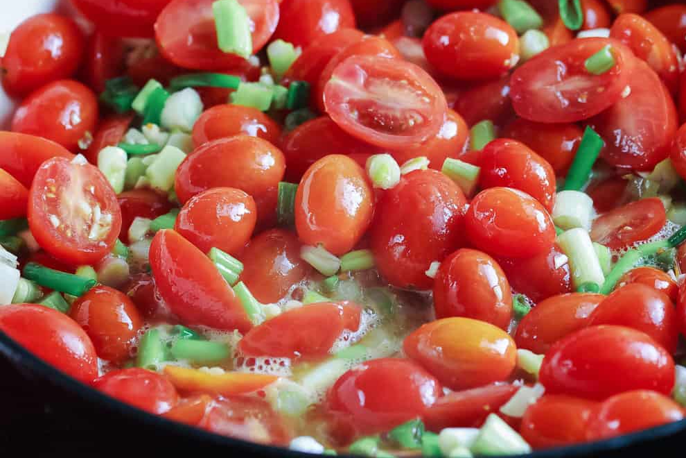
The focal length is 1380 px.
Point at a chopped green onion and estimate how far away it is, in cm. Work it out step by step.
Location: (57, 279)
Endpoints: (23, 270), (91, 287)
Size in the image = √((91 - 23)² + (287 - 270)²) = 70 px
True size ≈ 1.7 cm
Depth = focal length · true size / size in the image = 1380 · 1.7 / 70 = 33.5 cm
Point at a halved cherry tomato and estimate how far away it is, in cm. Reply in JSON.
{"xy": [199, 24], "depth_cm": 37.4}
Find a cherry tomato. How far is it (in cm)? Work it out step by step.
Location: (603, 358)
Endpoints: (543, 365), (674, 363)
Size in the image = √((674 - 543)² + (365 - 363)²) = 131 px
True size ≈ 2.7 cm
Depth = focal length · true size / size in the image = 1380 · 2.7 / 131 = 28.4 cm
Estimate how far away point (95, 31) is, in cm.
38.8
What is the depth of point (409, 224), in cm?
32.8
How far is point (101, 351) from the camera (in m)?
0.32
